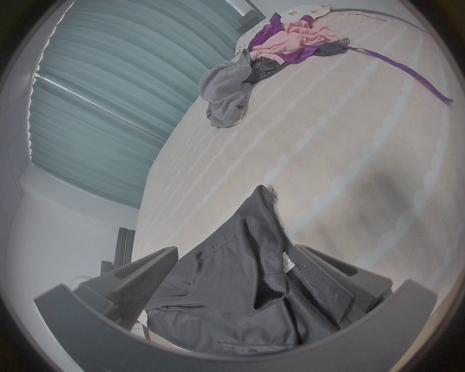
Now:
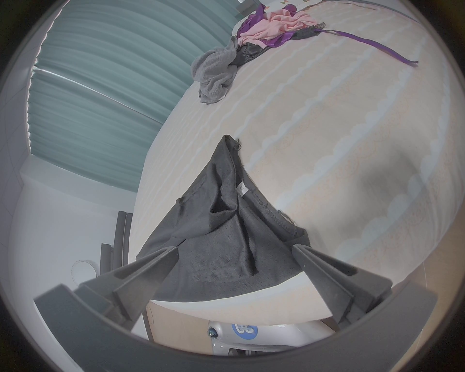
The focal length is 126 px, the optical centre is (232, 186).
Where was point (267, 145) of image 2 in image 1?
[317, 206]
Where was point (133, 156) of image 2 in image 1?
[135, 172]
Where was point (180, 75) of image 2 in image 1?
[183, 91]
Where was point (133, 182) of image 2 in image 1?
[134, 198]
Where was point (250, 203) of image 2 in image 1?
[297, 282]
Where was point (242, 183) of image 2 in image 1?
[285, 254]
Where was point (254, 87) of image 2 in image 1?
[282, 113]
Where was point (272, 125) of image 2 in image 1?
[321, 177]
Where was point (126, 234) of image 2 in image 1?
[127, 251]
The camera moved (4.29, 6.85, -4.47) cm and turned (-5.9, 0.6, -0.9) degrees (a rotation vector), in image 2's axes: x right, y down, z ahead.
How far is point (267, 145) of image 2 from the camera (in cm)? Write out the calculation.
In image 1: (317, 206)
Lens distortion: too large to triangulate
Estimated depth ≈ 16.8 cm
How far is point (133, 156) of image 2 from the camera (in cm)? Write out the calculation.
In image 1: (135, 172)
Lens distortion: too large to triangulate
Estimated depth ≈ 167.6 cm
